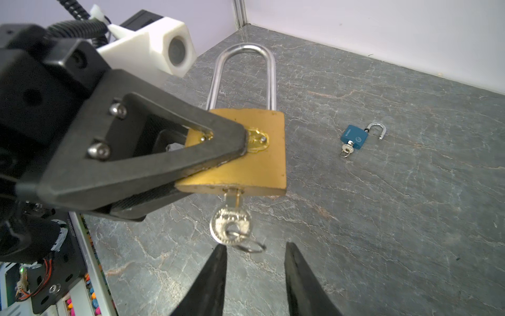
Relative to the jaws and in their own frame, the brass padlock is 1 mm to the right, 39 mm up and 12 mm forward.
